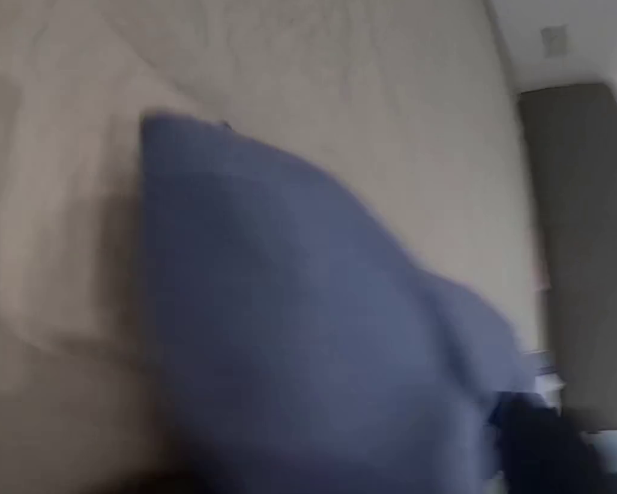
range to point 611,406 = 68cm
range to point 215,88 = 9cm
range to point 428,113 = 23cm
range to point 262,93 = 10cm
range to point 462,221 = 28cm
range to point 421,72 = 22cm
